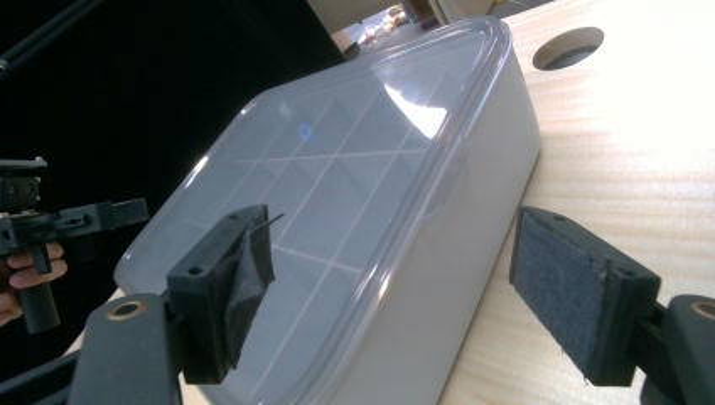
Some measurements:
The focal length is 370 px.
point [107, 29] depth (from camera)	109.2 cm.
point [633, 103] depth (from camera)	22.2 cm.
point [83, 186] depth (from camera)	107.5 cm.
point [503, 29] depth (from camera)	19.9 cm.
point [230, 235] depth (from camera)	8.2 cm.
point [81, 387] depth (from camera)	4.8 cm.
